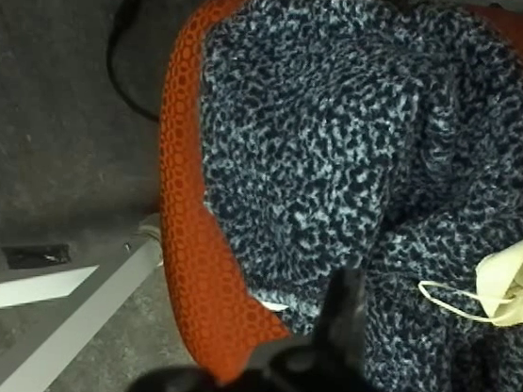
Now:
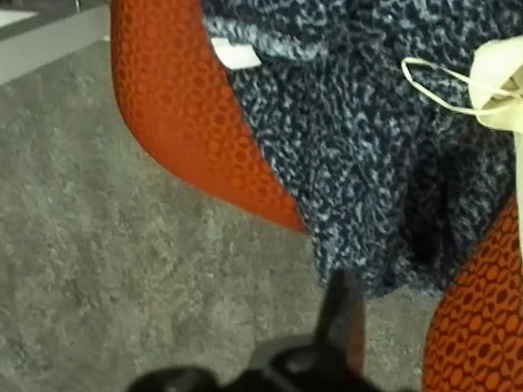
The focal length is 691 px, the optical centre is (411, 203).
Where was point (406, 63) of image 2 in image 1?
[422, 285]
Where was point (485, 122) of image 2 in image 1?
[500, 324]
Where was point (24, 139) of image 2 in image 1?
[101, 365]
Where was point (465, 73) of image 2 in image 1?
[472, 287]
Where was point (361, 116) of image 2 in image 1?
[396, 339]
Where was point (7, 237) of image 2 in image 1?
out of view
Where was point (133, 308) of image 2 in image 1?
out of view
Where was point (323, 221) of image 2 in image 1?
out of view
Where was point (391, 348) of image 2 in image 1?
out of view
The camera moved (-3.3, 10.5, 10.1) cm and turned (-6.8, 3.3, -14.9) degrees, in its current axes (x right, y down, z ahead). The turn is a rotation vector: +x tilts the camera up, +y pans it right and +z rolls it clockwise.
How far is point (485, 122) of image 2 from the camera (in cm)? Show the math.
Same point in image 1: (500, 324)
Lens distortion: small
Without the rotation = (500, 324) rotated by (6.8, -3.3, 14.9) degrees = (436, 255)
Disparity in y = 255 - 122 = 133 px
Pixels from centre = 255 - 203 = 52 px
Depth = (focal length * move down - pixels from centre * move ahead) / disparity = (691 * 10.5 - 52 * 10.1) / 133 = (7255.5 - 525.2) / 133 = 6730.3 / 133 = 50.6 cm
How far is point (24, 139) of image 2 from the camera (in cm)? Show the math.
Same point in image 1: (101, 365)
Lens distortion: small
Without the rotation = (101, 365) rotated by (6.8, -3.3, 14.9) degrees = (35, 194)
Disparity in y = 194 - 139 = 55 px
Pixels from centre = 194 - 203 = -9 px
Depth = (focal length * move down - pixels from centre * move ahead) / disparity = (691 * 10.5 - (-9) * 10.1) / 55 = (7255.5 - (-90.9)) / 55 = 7346.4 / 55 = 133.6 cm
